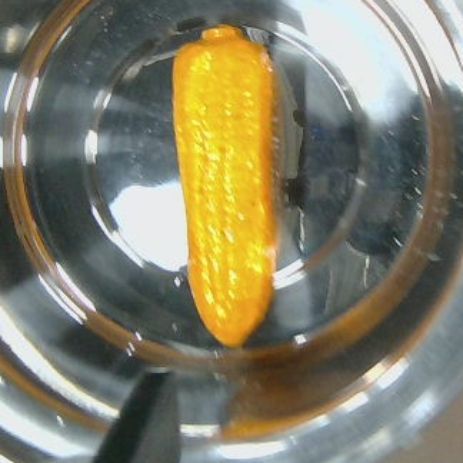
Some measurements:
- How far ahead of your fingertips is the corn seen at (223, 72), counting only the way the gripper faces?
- 4.6 inches
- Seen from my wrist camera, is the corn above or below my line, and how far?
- up 3.1 inches
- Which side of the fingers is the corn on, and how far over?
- left 2.1 inches
